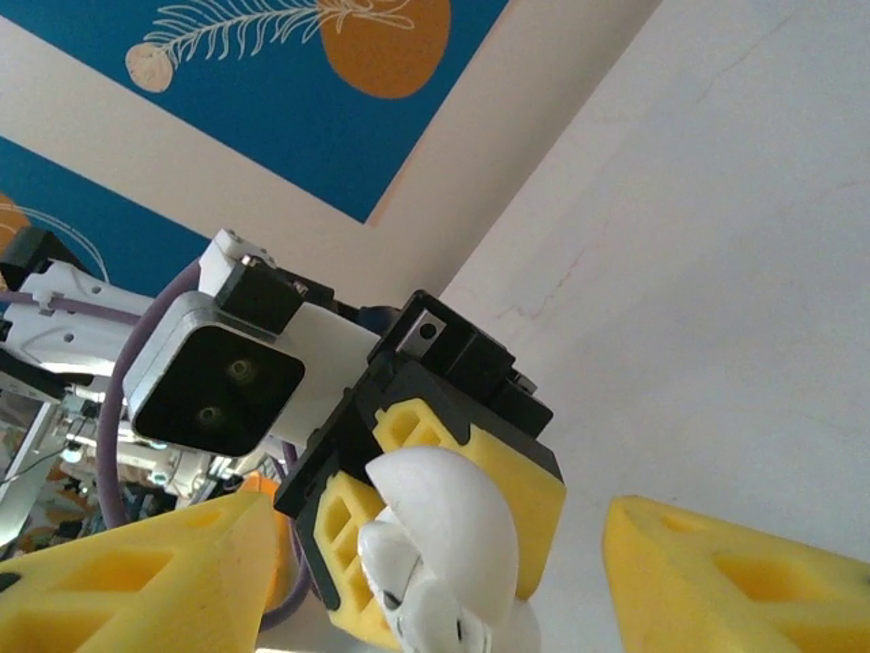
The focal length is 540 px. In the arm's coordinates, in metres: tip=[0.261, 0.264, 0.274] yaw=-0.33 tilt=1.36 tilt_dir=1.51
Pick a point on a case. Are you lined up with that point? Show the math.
Case: pixel (442, 544)
Going straight down, the gripper lands at: (469, 527)
Error right in the image ≈ -0.005 m
Error up in the image ≈ -0.002 m
Image right, in the arm's axes = (cos(yaw), sin(yaw)) = (cos(-0.33), sin(-0.33)) = (0.946, -0.324)
Image up, in the arm's axes = (-sin(yaw), cos(yaw)) = (0.324, 0.946)
Move = error right · image right + error up · image up = -0.005 · (0.946, -0.324) + (-0.002) · (0.324, 0.946) = (-0.005, 0.000) m
Target = tip + move = (0.261, 0.264) + (-0.005, 0.000) = (0.256, 0.264) m
Length of the move = √((-0.005)² + 0.000²) = 0.005 m
Lined up (within 0.02 m)? 0.005 < 0.02, so yes
